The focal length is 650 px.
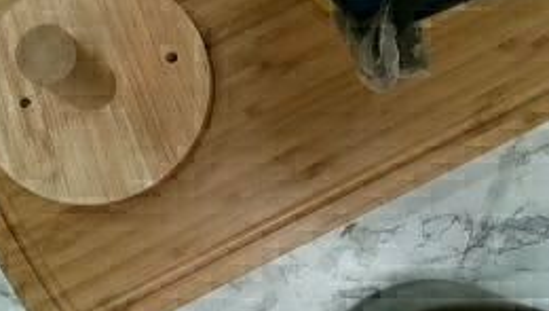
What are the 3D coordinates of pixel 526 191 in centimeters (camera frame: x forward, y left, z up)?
(40.7, -15.6, -2.2)

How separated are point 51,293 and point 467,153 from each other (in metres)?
0.266

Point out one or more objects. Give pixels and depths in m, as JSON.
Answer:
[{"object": "rectangular bamboo cutting board", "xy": [279, 147], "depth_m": 0.402}]

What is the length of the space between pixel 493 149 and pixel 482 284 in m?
0.082

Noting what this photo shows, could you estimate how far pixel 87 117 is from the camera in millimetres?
382

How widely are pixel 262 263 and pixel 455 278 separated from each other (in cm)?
11.8

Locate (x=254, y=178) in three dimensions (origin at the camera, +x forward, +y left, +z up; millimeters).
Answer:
(400, 12, -14)

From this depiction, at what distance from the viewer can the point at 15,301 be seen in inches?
16.31

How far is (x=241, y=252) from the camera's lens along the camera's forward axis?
1.302 ft

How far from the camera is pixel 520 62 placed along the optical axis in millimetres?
403

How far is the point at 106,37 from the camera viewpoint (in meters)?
0.388

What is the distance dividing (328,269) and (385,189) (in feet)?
0.202

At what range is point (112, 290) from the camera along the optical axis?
1.294ft

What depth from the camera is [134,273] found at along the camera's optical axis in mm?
395

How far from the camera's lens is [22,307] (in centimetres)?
41.3
